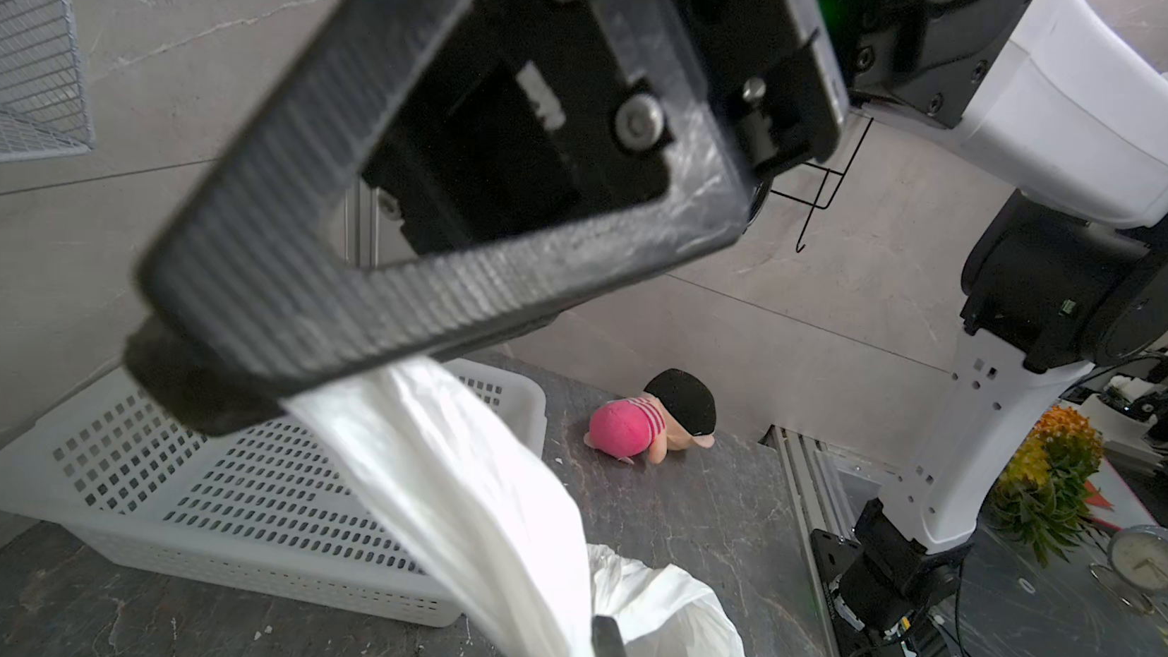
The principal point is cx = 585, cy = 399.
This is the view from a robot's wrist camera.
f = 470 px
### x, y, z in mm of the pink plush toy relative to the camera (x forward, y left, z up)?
638, -106, -44

